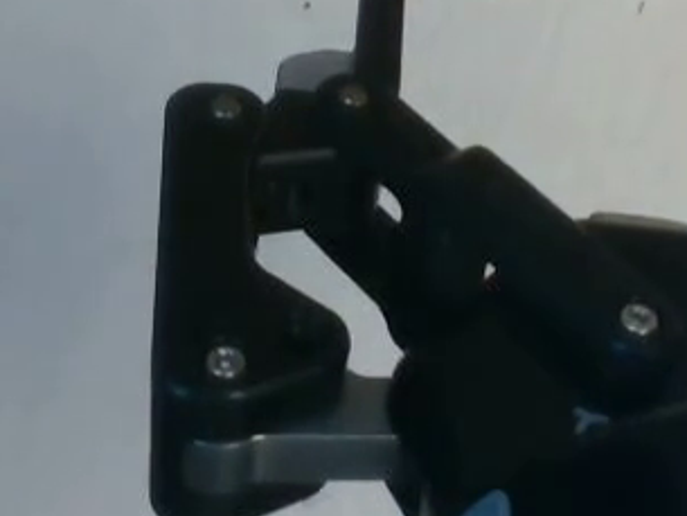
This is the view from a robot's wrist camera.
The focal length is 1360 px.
Measured from the camera, the point at (106, 39) is 48.8cm away.
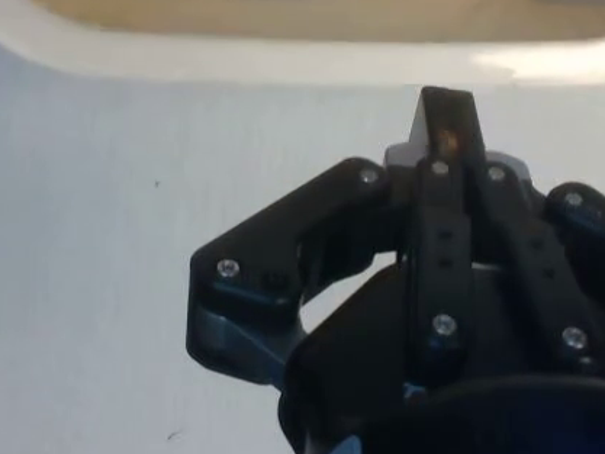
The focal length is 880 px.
Measured from the camera, the point at (311, 89) is 54.4cm away.
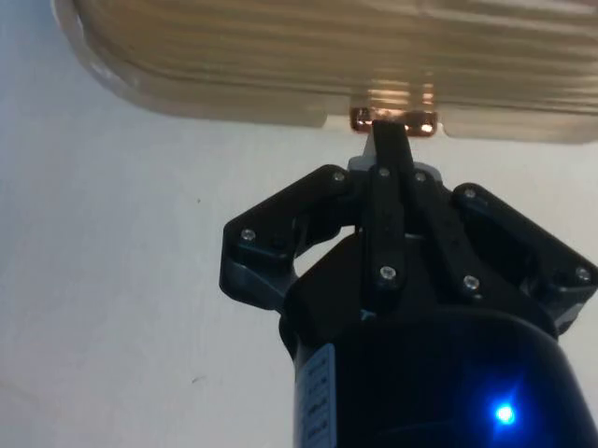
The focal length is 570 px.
Measured from the camera, the point at (534, 187) is 55.6cm away.
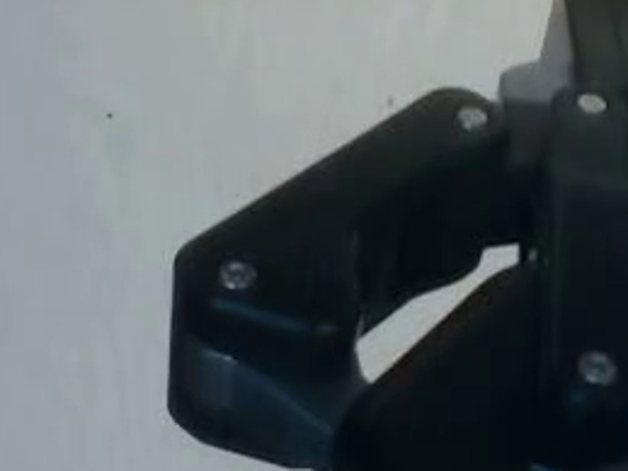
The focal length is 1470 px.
Measured from the camera, the point at (197, 457) is 72.1cm away.
